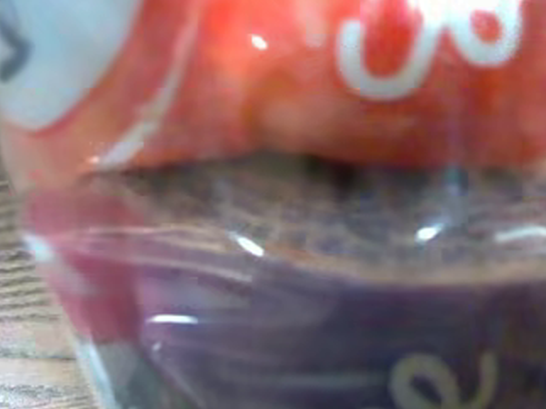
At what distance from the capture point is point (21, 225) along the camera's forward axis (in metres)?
0.124

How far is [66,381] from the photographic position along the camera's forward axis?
138 millimetres

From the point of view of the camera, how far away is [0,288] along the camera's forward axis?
0.430 ft

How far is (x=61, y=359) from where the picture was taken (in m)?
0.136

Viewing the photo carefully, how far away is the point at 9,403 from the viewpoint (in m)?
0.143

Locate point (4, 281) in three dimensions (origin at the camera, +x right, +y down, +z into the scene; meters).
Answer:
(-0.058, 0.016, 0.130)

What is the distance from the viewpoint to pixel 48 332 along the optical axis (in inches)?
5.26

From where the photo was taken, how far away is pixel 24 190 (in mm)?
121

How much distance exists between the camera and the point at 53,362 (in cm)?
13.7

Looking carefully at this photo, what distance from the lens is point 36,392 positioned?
0.461 ft
